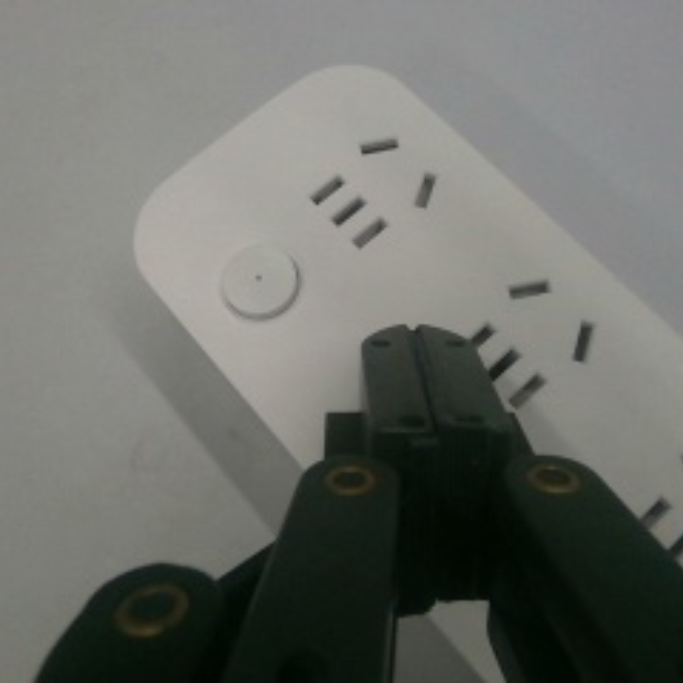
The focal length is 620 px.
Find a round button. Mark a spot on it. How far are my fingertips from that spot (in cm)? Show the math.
Where the fingertips would meet: at (391, 388), depth ≈ 11.2 cm
Round button: at (263, 271), depth ≈ 11.6 cm
Ahead = object depth − fingertip depth = 11.6 − 11.2 = 0.4 cm
Right of the fingertips ≈ -2.4 cm
Down from the fingertips ≈ -2.2 cm
Distance = √(ahead² + right² + down²) = √(0.4² + (-2.4)² + (-2.2)²) = 3.3 cm
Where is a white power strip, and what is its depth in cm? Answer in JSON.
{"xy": [337, 229], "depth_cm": 12.0}
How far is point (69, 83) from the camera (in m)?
0.170
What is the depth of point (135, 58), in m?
0.171
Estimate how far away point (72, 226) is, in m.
0.158
